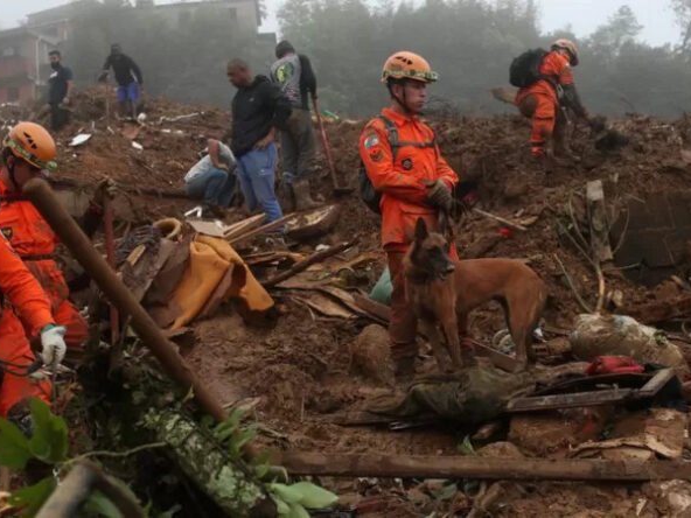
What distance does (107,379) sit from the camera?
3.23m

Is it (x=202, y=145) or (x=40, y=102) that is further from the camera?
(x=40, y=102)

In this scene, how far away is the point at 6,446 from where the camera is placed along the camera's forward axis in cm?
233

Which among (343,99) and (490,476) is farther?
(343,99)

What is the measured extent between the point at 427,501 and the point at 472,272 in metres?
1.79

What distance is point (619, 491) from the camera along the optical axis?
14.2 ft

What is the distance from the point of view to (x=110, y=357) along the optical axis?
3.17m

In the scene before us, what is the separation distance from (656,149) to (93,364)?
853 centimetres

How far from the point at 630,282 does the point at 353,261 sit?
2.91 m

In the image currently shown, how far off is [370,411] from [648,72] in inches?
1712

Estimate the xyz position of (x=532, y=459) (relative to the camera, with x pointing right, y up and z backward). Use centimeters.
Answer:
(99, -106, -449)

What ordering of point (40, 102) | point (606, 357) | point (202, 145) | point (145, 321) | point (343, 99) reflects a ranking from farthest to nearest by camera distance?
point (343, 99) > point (40, 102) > point (202, 145) > point (606, 357) > point (145, 321)

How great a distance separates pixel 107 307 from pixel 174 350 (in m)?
0.39

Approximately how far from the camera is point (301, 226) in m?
10.0

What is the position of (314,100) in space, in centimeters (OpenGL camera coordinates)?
(-41, 213, -1153)

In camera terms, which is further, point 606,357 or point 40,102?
point 40,102

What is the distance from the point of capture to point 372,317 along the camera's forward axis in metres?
7.34

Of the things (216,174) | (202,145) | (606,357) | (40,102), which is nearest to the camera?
(606,357)

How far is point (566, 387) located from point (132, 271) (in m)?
3.35

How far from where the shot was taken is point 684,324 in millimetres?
8001

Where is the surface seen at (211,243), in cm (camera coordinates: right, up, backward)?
(-112, 13, -721)

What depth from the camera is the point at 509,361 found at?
20.1ft

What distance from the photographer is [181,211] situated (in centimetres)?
1172
